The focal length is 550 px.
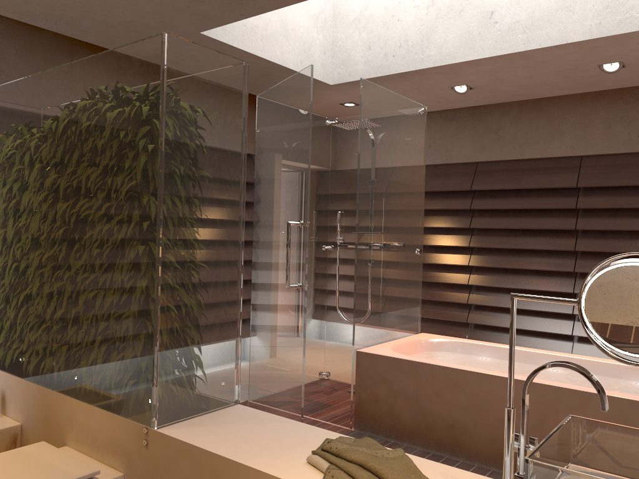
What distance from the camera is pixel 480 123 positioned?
218 inches

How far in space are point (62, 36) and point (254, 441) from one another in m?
3.50

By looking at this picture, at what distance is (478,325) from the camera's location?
18.2 feet

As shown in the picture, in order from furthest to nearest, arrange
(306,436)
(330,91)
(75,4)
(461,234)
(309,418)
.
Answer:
1. (461,234)
2. (330,91)
3. (309,418)
4. (75,4)
5. (306,436)

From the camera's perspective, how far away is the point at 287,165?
348cm

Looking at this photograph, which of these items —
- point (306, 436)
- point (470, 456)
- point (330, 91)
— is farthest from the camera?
point (330, 91)

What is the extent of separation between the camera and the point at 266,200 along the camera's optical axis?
12.4 feet

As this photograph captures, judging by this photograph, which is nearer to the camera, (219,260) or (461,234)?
(219,260)

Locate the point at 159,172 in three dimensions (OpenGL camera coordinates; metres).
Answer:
(-0.48, 0.20, -1.67)

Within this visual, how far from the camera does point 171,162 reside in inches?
66.4

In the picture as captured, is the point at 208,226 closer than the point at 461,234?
Yes

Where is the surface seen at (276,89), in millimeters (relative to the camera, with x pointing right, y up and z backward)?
(-282, 991, -3653)

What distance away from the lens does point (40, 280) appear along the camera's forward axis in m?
2.10

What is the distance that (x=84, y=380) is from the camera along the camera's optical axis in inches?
75.1

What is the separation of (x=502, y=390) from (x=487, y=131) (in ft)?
10.8

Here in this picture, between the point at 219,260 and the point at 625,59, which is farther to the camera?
the point at 625,59

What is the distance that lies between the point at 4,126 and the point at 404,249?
258cm

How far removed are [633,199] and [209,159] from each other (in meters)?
4.17

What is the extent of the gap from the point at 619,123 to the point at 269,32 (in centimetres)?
309

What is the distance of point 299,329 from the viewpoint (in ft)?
10.7

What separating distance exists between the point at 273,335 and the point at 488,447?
57.4 inches

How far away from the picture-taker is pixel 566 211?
16.6 feet

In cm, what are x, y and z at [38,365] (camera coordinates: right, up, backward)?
(-107, -48, -211)
